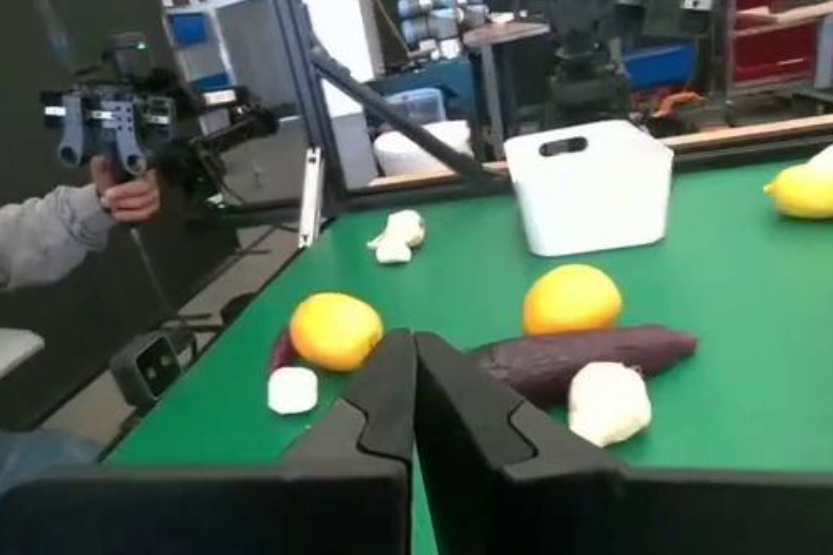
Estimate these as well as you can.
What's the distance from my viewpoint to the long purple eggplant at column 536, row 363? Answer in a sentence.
The depth of the long purple eggplant at column 536, row 363 is 31.8 centimeters.

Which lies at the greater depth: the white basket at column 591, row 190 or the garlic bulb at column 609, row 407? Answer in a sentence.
When the white basket at column 591, row 190 and the garlic bulb at column 609, row 407 are compared by camera distance, the farther is the white basket.

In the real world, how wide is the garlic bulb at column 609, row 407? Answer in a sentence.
Width-wise, the garlic bulb at column 609, row 407 comes in at 4.0 centimeters.

